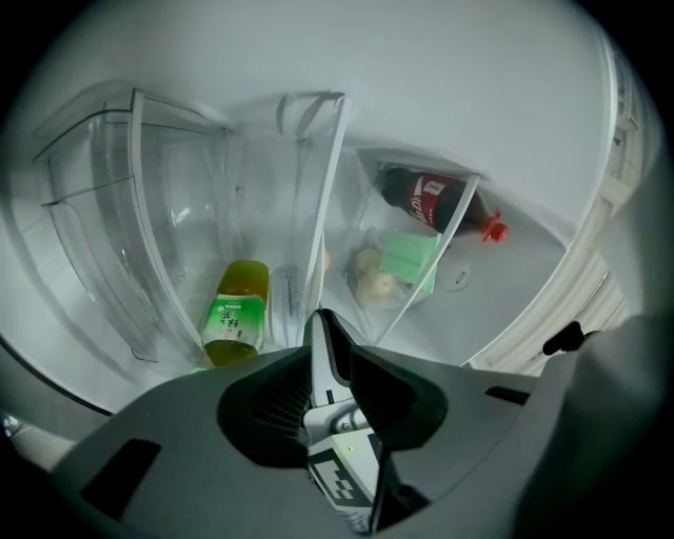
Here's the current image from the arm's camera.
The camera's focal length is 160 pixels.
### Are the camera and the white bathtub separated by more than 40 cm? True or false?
I don't see the white bathtub anywhere in the frame.

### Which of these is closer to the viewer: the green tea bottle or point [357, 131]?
Point [357, 131] is the nearer one.

